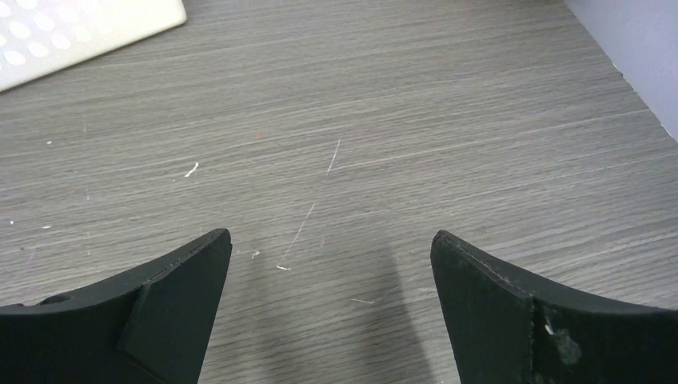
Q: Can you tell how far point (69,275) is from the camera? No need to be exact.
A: About 0.19 meters
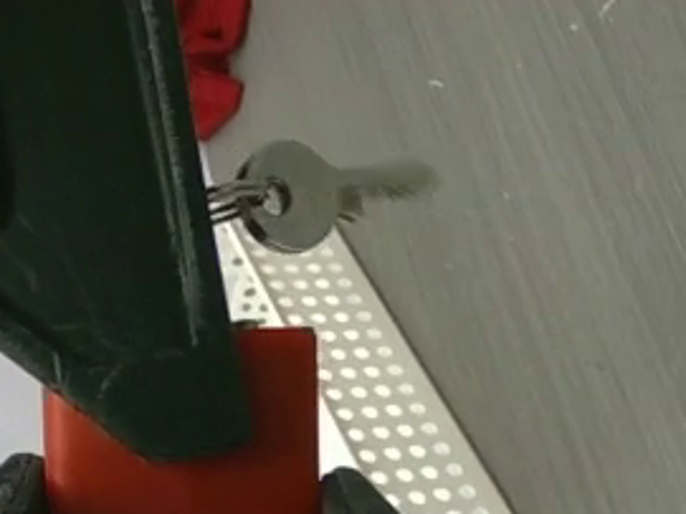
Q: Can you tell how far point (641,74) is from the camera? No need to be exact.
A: About 0.50 meters
